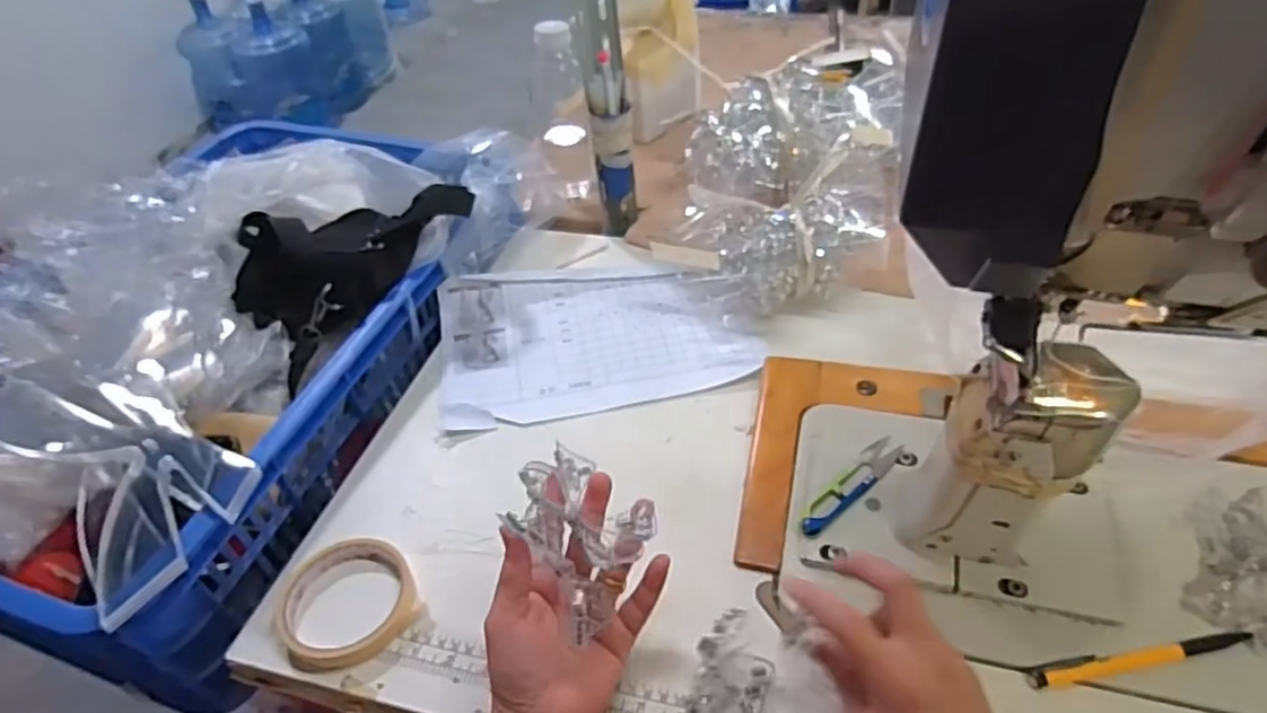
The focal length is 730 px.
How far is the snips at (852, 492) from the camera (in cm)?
53.4
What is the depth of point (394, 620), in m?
0.499
